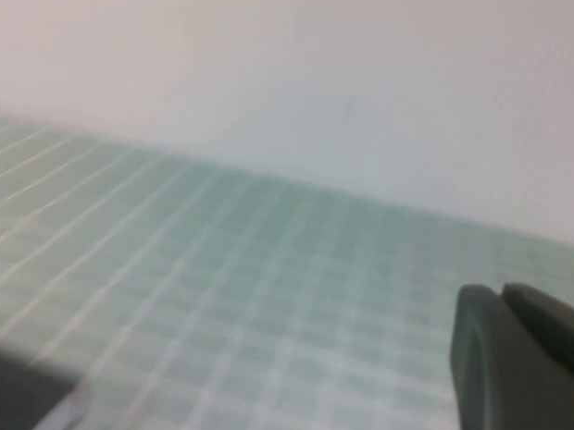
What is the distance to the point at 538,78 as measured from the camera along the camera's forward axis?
68.6cm

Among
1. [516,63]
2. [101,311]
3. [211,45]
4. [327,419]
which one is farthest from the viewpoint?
[211,45]

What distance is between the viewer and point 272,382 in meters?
0.484

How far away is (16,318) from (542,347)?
0.517 meters

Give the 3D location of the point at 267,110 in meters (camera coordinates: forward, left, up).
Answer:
(0.834, 0.029, 0.155)

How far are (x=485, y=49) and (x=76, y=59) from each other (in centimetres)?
60.4

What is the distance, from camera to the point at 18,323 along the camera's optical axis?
1.670 feet

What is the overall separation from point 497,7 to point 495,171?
0.209m

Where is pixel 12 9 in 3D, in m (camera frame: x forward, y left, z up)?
(0.879, 0.423, 0.317)

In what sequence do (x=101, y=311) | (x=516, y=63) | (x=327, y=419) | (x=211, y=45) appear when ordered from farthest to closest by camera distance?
(x=211, y=45), (x=516, y=63), (x=101, y=311), (x=327, y=419)

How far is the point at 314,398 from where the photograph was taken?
0.474m

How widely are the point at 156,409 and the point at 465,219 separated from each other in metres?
0.524

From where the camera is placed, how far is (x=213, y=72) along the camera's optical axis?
83.3 centimetres

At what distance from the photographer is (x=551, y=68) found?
0.675 metres

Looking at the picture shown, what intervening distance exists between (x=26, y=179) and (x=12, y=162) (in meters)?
0.059

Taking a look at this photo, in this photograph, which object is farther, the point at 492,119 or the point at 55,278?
the point at 492,119

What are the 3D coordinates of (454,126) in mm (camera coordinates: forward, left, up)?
(753, -222, 118)

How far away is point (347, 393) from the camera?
484 mm

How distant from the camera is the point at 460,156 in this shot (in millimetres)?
767

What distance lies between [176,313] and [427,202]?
1.380 feet

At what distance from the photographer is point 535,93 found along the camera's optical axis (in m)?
0.696

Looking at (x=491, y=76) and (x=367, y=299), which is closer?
(x=367, y=299)

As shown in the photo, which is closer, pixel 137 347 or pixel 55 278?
pixel 137 347
